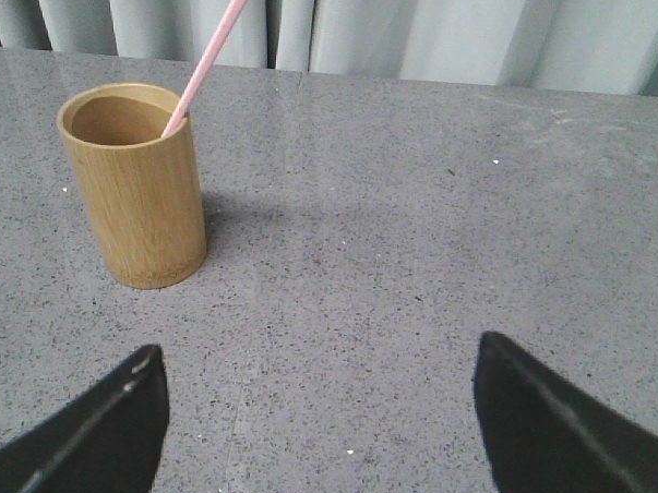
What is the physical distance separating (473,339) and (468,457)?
89 mm

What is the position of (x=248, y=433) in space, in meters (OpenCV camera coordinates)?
(-0.049, 0.114, 0.332)

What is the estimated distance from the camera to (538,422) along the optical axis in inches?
3.43

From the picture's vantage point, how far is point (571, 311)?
42.1 cm

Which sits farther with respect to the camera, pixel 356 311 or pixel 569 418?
pixel 356 311

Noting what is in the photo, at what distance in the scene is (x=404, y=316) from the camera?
0.405 m

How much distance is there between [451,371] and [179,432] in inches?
7.18

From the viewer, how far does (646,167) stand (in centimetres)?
56.9

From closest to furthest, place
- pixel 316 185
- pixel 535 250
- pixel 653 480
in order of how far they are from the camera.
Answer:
pixel 653 480
pixel 535 250
pixel 316 185

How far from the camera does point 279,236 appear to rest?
0.457m

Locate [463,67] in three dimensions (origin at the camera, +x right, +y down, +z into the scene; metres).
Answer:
(0.169, -0.226, 0.677)

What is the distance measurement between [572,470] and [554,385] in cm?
1.6

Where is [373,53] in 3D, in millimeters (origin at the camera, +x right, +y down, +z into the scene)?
(56, -243, 676)

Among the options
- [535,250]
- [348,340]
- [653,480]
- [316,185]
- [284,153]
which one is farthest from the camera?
[284,153]

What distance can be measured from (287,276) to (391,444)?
150 millimetres

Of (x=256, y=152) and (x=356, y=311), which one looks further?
(x=256, y=152)

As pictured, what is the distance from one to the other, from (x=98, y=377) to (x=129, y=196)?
120 mm

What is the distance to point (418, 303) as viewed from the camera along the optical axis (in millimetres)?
416

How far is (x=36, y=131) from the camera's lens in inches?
21.28

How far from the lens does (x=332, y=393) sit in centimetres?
35.5

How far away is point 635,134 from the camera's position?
2.014ft

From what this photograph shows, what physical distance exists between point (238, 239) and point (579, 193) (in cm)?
33.2

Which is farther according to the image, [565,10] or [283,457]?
[565,10]
